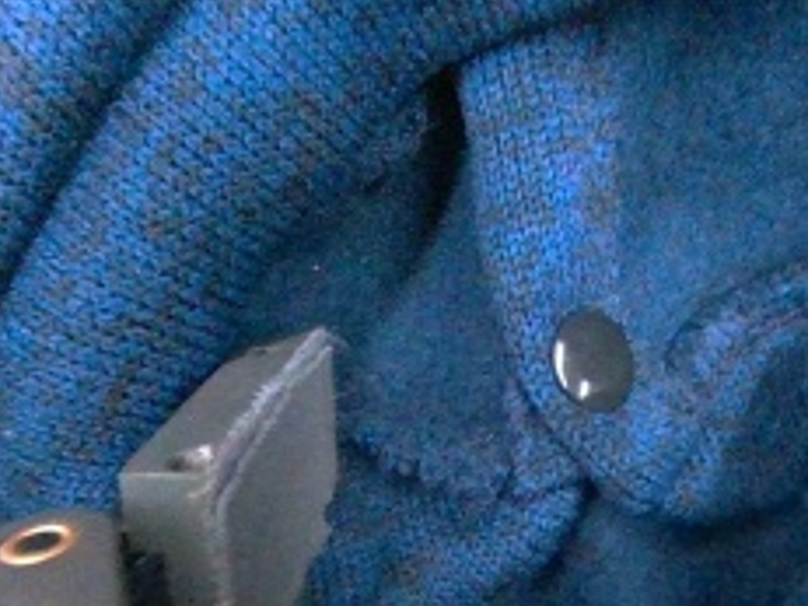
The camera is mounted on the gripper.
- blue knit pixel: (757, 134)
- dark snap button (x, y): (592, 362)
